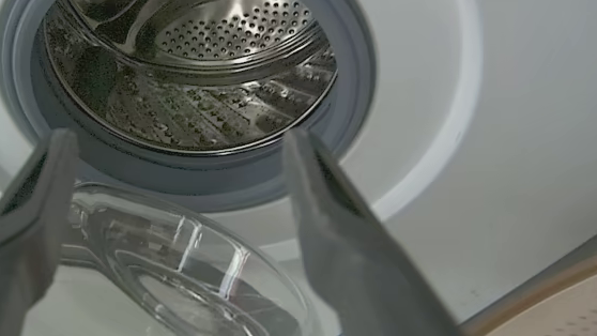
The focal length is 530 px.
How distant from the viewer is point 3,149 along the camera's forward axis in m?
0.51

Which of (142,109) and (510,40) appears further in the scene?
(142,109)

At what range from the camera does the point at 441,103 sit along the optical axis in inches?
19.48

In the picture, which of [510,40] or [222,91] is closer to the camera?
[510,40]

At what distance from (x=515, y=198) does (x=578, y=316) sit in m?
0.11

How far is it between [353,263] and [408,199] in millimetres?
492

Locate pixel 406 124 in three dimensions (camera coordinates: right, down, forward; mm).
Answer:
(93, -40, 513)

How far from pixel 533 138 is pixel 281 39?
453 millimetres

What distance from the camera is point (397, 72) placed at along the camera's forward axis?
470 millimetres

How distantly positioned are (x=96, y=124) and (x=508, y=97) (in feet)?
1.32

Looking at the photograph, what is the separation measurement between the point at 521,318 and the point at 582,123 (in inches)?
7.12

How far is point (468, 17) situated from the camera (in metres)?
0.43

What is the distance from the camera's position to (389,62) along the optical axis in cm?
46.2

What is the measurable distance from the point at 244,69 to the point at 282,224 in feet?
1.19

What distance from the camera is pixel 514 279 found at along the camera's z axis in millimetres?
688

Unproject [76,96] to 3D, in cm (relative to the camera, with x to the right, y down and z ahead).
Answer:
(-24.0, -7.6, 54.0)

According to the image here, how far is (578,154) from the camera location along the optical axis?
1.749 ft

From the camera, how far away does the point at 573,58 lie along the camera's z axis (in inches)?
17.79

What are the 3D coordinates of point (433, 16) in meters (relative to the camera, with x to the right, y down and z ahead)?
(0.100, -0.117, 0.430)

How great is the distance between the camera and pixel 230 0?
808mm
